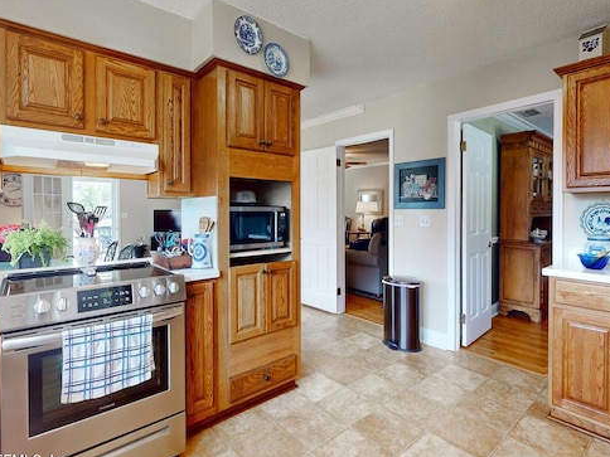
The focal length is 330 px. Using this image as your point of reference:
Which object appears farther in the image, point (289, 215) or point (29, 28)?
point (289, 215)

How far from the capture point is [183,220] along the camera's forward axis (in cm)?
258

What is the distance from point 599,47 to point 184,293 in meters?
2.96

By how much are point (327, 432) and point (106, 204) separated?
2009 mm

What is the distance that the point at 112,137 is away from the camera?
6.69ft

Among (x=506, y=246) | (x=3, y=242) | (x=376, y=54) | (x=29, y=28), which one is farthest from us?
(x=506, y=246)

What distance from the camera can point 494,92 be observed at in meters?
2.62

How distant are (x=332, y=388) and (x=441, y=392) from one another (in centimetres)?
79

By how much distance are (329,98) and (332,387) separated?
288cm

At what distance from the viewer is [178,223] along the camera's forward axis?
2629 mm

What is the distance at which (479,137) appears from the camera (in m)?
3.18

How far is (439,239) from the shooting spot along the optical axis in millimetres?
3085

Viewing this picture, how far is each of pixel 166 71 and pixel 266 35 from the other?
2.27 feet

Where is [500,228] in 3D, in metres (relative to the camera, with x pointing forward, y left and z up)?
(3.98, -2.49, 0.00)

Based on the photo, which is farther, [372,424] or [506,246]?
[506,246]

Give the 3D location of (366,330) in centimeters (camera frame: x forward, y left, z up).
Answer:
(359, -68, -110)

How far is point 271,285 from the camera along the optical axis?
234cm

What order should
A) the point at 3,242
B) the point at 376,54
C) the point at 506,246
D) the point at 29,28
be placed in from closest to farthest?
the point at 29,28 → the point at 3,242 → the point at 376,54 → the point at 506,246

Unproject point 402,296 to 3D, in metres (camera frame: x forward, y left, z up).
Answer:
(3.05, -0.93, -0.63)

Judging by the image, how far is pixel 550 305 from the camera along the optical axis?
1958mm

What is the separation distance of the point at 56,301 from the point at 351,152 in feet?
19.8

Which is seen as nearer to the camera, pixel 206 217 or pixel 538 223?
pixel 206 217

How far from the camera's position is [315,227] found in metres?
4.32
